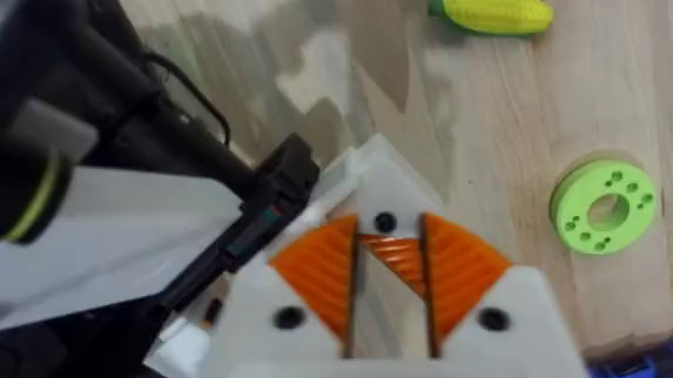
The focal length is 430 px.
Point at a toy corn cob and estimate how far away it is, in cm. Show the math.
Position in the image: (520, 22)
Edges: (444, 18), (551, 18)
Size in the image = 551 − 444 = 107 px
True size ≈ 8.0 cm
Depth = focal length × true size / size in the image = 430 × 8.0 / 107 = 32.1 cm
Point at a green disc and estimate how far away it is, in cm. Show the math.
Position in the image: (604, 200)
Edges: (557, 229), (651, 183)
Size in the image = √((651 − 557)² + (229 − 183)²) = 105 px
True size ≈ 8.7 cm
Depth = focal length × true size / size in the image = 430 × 8.7 / 105 = 35.6 cm
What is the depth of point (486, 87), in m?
0.353
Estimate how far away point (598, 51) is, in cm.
34.3
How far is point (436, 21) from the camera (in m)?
0.332
